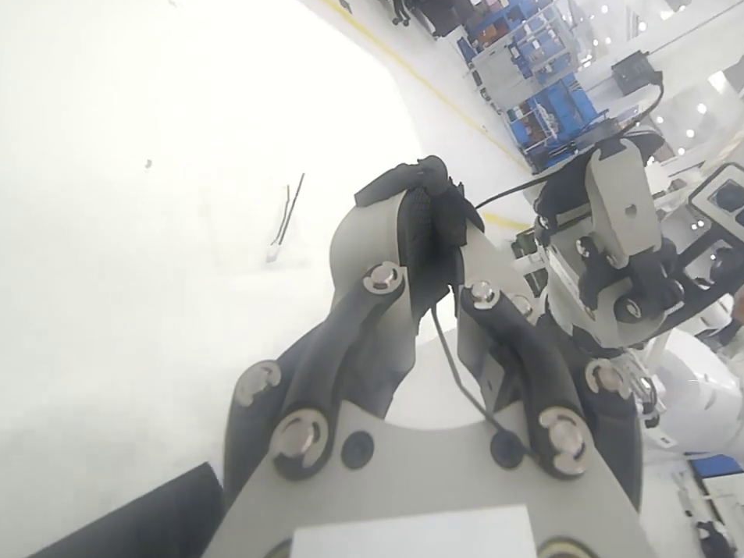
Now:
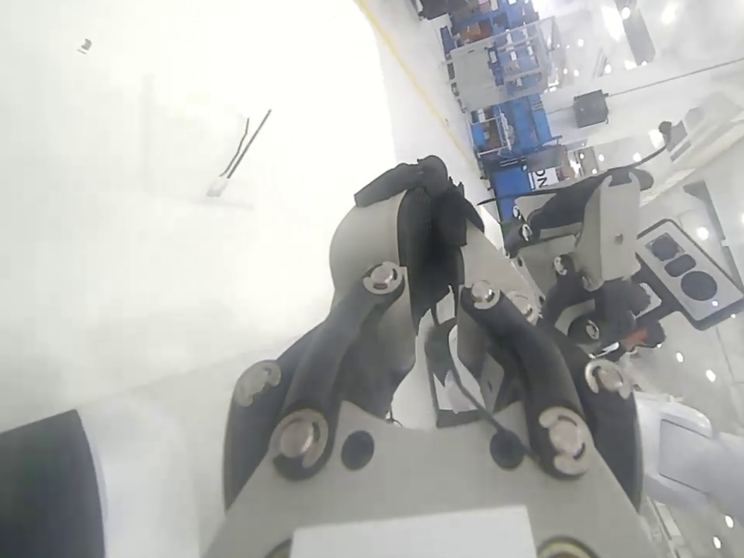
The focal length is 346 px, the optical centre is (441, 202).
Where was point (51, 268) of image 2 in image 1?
[151, 355]
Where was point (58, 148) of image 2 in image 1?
[139, 254]
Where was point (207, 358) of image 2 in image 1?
hidden
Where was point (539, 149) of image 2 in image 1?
[587, 129]
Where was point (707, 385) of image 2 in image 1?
out of view
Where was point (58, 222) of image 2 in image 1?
[150, 315]
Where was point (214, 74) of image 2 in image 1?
[251, 155]
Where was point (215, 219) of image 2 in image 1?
[275, 282]
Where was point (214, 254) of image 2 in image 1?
[280, 314]
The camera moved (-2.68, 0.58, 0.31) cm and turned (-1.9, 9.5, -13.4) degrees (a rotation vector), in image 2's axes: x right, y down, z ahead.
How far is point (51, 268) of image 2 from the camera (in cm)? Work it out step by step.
In image 1: (151, 355)
Lens distortion: small
Corrected for the turn = (151, 355) rotated by (1.9, -9.5, 13.4) degrees = (7, 278)
Shift in x = 7 − 51 = -44 px
Pixels from centre = 7 − 441 = -434 px
Depth = (focal length × move right − pixels from centre × move ahead) / shift = (346 × (-2.68) − (-434) × 0.31) / (-44) = (-927.28 − (-134.54)) / (-44) = -792.74 / (-44) = 18.0 cm
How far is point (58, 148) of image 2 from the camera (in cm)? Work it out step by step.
In image 1: (139, 254)
Lens distortion: small
Corrected for the turn = (139, 254) rotated by (1.9, -9.5, 13.4) degrees = (17, 159)
Shift in x = 17 − 58 = -41 px
Pixels from centre = 17 − 441 = -424 px
Depth = (focal length × move right − pixels from centre × move ahead) / shift = (346 × (-2.68) − (-424) × 0.31) / (-41) = (-927.28 − (-131.44)) / (-41) = -795.84 / (-41) = 19.4 cm
